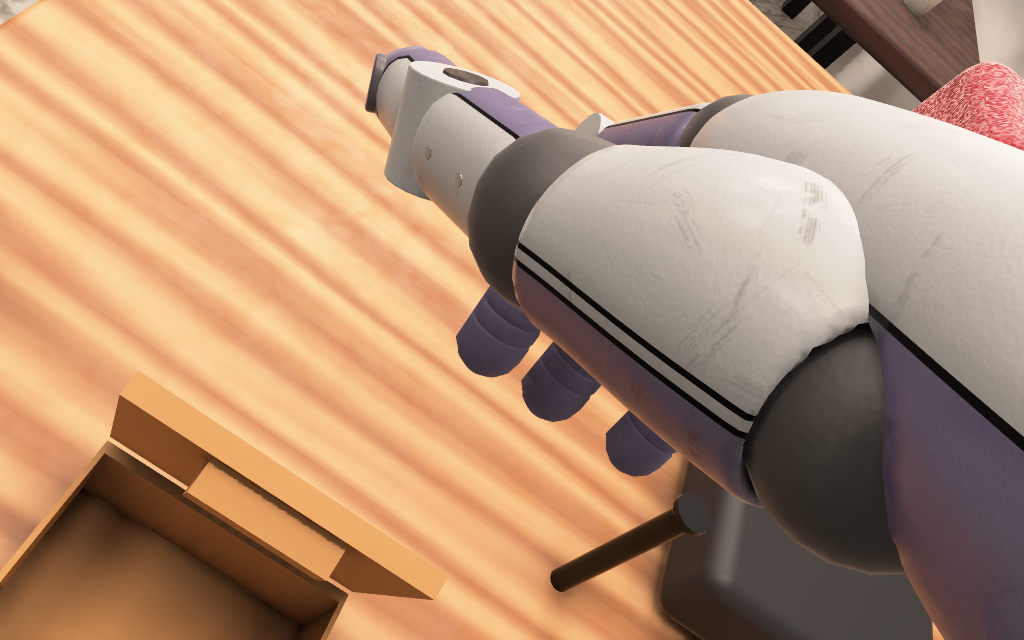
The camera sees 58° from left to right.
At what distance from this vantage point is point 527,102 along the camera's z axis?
991 millimetres

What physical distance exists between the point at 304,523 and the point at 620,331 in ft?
1.086

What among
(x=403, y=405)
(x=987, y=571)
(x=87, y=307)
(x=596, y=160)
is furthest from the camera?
(x=403, y=405)

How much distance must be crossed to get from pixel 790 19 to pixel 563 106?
2933 mm

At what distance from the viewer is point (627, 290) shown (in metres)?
0.095

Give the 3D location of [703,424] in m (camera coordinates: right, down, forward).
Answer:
(0.018, 0.010, 0.088)

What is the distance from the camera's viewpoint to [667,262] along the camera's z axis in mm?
92

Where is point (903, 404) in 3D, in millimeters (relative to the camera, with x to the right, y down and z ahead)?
(31, 7, 72)

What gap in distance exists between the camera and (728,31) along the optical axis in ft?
4.521

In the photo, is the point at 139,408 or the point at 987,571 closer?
the point at 987,571

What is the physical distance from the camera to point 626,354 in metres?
0.095

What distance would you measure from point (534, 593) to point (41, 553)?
1.098ft

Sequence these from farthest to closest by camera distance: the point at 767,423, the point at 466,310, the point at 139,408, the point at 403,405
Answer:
1. the point at 466,310
2. the point at 403,405
3. the point at 139,408
4. the point at 767,423

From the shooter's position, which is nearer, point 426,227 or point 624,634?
point 624,634

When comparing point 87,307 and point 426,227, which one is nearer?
point 87,307

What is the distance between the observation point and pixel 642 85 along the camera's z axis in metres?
1.150

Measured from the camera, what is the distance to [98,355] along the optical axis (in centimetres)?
58.5

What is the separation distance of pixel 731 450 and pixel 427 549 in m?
0.588

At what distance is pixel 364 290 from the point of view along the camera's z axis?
2.409 feet

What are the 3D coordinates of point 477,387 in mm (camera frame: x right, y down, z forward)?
(-28, 55, 750)

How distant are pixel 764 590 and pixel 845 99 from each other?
65.3 cm

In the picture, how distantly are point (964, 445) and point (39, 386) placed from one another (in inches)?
22.99

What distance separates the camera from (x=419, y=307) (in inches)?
29.84
